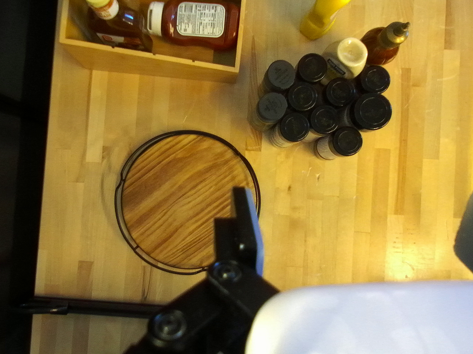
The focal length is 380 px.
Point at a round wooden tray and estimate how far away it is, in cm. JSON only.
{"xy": [182, 172], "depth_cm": 64.8}
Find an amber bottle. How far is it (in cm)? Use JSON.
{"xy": [382, 39], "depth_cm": 53.6}
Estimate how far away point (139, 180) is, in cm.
65.0
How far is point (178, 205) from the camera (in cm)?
64.6
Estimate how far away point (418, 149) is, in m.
0.667
